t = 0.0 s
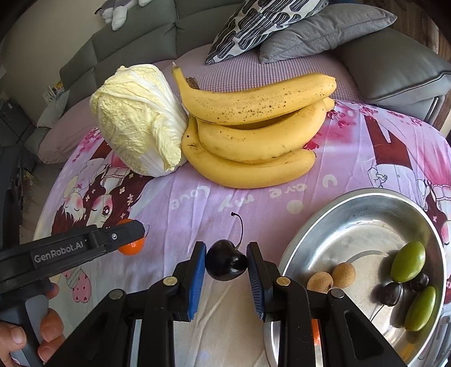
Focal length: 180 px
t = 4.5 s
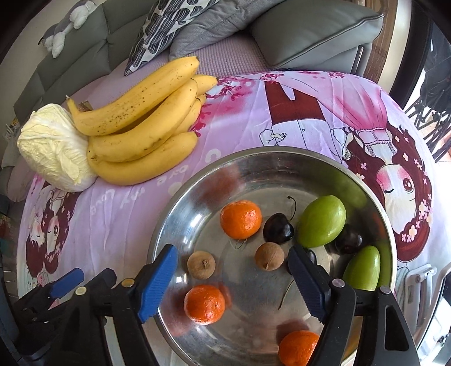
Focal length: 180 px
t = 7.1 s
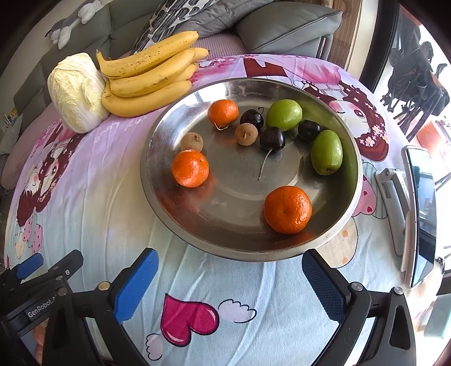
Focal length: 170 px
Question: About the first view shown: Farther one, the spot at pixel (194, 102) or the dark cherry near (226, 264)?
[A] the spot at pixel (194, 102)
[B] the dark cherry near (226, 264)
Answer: A

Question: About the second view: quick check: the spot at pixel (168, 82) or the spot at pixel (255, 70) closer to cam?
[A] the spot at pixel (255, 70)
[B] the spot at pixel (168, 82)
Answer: B

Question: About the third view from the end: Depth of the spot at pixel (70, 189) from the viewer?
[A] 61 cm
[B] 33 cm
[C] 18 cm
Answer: B

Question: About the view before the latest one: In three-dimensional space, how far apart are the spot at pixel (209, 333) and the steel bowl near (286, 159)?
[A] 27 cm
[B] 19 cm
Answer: B

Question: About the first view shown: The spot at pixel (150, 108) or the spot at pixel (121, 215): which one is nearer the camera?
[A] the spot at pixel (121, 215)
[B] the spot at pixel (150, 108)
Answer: B

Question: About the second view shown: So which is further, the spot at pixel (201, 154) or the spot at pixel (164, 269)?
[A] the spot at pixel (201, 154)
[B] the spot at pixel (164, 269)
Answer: A

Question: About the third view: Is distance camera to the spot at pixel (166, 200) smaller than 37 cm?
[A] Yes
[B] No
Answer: A

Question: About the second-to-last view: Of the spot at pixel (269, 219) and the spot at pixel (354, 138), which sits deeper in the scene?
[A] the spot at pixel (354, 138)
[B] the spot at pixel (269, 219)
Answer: A

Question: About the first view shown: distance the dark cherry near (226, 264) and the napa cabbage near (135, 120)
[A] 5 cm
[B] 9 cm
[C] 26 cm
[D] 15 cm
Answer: D

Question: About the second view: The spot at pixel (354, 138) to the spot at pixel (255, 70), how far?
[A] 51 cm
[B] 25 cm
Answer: B

